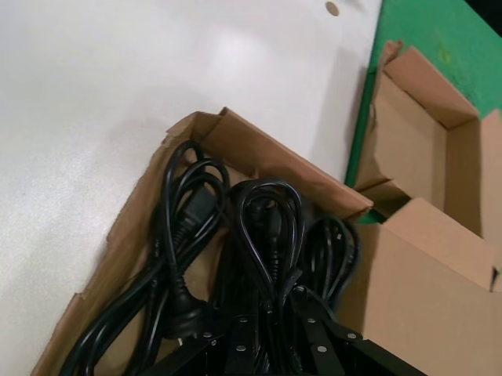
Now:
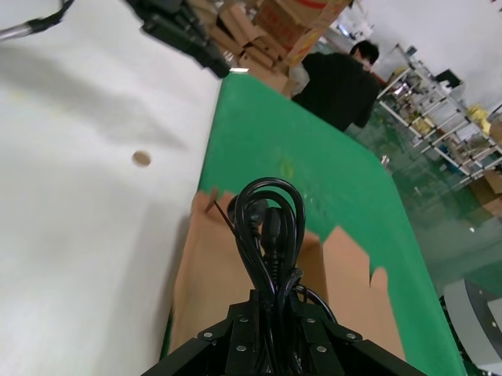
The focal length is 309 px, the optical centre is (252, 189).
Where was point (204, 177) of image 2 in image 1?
[378, 39]
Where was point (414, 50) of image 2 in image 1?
out of view
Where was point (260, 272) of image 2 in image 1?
on the gripper
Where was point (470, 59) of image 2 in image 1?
out of view
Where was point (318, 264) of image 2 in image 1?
[474, 135]
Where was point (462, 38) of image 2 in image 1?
out of view
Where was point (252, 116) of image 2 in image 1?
out of view
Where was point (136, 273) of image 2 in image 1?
[332, 97]
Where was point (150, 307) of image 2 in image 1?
[342, 124]
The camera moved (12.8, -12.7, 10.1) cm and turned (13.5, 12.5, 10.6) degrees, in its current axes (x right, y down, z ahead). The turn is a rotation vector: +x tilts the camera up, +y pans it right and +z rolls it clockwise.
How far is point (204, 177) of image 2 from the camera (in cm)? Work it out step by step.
Same point in image 1: (378, 39)
Lens distortion: small
Corrected for the turn = (378, 39) rotated by (-13.5, -12.5, -10.6) degrees = (279, 114)
Disparity in x = 279 − 204 = 75 px
Pixels from centre = 279 − 252 = 27 px
Depth = (focal length × move right − pixels from centre × move ahead) / disparity = (309 × 12.8 − 27 × 10.1) / 75 = (3955.2 − 272.7) / 75 = 3682.5 / 75 = 49.1 cm
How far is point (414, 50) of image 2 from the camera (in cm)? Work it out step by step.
Same point in image 1: out of view, so can't triangulate
Depth by eye ≈ 393.9 cm
